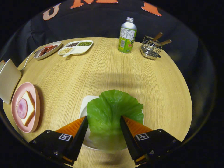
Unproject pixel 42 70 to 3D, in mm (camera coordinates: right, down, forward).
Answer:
(-292, -72, 223)

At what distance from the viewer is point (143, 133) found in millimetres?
67

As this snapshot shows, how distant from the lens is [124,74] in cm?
23.2

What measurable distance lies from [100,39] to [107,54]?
0.195m

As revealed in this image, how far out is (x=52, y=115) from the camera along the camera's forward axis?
135mm

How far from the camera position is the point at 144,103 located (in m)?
0.181

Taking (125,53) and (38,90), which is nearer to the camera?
(38,90)

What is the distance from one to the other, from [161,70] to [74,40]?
1.825 ft

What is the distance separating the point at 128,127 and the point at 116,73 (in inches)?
7.00

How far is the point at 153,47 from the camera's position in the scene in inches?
10.09

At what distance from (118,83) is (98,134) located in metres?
0.155

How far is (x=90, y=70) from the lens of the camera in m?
0.234

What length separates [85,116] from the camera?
0.132m

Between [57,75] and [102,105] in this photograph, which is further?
[57,75]

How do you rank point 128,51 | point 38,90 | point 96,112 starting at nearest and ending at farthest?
point 96,112
point 38,90
point 128,51

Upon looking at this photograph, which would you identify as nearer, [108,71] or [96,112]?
[96,112]

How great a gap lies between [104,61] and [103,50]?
83 millimetres

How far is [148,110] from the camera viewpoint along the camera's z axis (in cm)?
17.0

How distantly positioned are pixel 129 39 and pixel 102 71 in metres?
0.171

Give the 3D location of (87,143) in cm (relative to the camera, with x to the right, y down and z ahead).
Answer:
(-4.6, 13.9, 10.3)

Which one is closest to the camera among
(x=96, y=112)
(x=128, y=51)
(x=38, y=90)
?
(x=96, y=112)

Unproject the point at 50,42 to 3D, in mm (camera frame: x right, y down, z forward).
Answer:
(-739, -624, 564)

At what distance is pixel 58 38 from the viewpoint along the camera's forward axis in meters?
0.524
